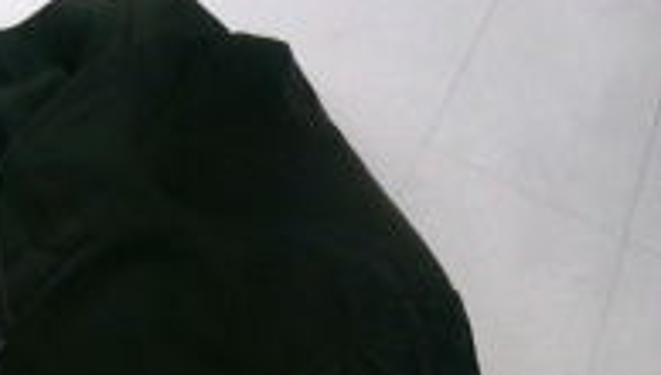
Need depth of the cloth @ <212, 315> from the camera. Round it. Roughly 0.18 meters
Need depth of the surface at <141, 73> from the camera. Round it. Roughly 0.22 meters
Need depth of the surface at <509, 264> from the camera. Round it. Roughly 0.29 meters
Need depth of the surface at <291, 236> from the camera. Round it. Roughly 0.20 meters
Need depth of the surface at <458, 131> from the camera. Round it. Roughly 0.33 meters
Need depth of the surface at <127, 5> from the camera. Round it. Roughly 0.26 meters
